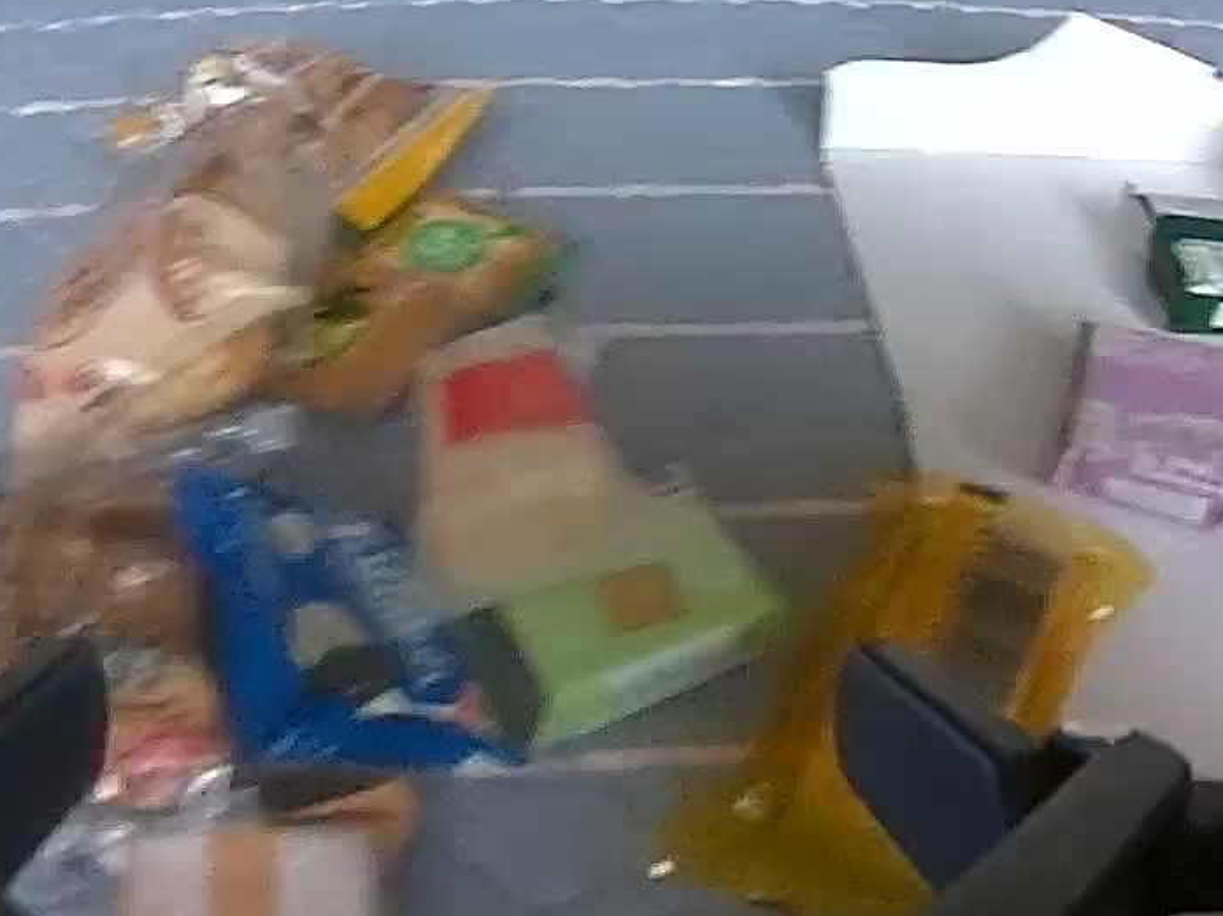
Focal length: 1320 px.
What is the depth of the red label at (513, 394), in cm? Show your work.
Real size: about 2.9 cm
Edges: (441, 407), (576, 384)
Size in the image = sqrt((576 - 441)^2 + (407 - 384)^2) = 137 px
Depth = focal length * real size / size in the image = 1320 * 2.9 / 137 = 27.9 cm
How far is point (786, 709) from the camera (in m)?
0.252
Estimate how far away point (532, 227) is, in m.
0.357
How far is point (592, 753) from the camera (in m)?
0.254
